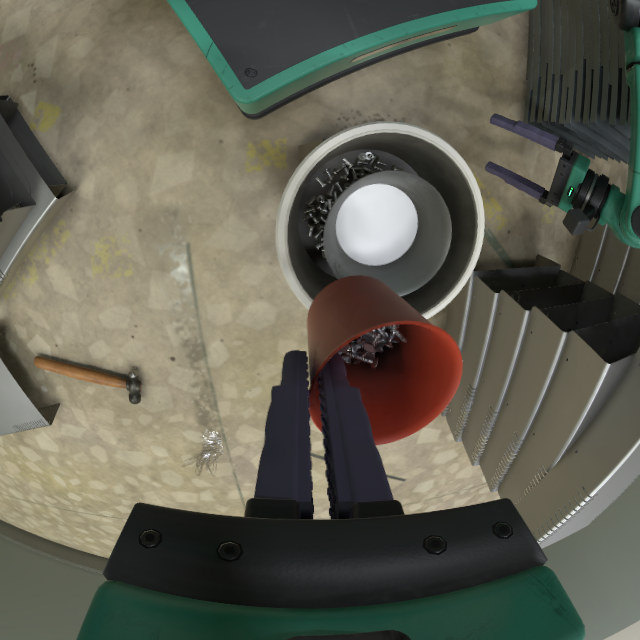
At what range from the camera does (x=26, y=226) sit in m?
0.382

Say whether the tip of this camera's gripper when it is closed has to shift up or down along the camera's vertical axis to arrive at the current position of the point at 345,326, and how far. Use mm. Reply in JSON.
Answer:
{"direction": "up", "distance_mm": 21}

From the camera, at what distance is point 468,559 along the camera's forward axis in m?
0.044

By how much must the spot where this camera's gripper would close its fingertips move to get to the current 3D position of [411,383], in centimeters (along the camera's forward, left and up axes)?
(1.6, -5.7, -1.3)

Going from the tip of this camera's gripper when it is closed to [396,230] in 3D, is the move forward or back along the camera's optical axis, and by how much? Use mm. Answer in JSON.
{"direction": "forward", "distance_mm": 125}

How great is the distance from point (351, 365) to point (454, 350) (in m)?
0.083

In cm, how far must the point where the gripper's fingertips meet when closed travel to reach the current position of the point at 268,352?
51.2

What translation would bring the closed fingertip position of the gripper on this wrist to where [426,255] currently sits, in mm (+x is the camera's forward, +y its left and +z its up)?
(117, -100, 82)

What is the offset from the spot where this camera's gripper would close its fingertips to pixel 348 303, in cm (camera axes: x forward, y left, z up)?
(-0.8, -1.8, 3.1)

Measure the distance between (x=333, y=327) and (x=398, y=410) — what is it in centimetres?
6.7

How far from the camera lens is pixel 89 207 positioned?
0.465m

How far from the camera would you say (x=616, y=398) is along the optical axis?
0.288 meters

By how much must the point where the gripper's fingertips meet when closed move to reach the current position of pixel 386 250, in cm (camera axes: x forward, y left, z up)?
(13.5, -6.6, 8.9)

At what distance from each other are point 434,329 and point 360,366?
0.085 meters

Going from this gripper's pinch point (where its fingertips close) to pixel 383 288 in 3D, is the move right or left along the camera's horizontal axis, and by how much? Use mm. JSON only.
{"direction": "right", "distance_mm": 38}

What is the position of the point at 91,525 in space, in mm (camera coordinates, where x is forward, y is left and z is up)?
(973, 979, -880)

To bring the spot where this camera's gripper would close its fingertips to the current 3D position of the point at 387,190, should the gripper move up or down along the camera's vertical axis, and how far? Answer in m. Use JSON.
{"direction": "up", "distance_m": 0.138}

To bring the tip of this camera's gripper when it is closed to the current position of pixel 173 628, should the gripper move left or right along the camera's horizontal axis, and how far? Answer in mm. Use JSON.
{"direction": "left", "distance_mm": 17}

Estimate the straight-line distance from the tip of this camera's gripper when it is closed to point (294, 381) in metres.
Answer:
0.037

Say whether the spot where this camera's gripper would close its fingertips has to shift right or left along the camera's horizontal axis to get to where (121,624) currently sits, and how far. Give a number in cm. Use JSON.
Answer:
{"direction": "left", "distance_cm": 2.5}
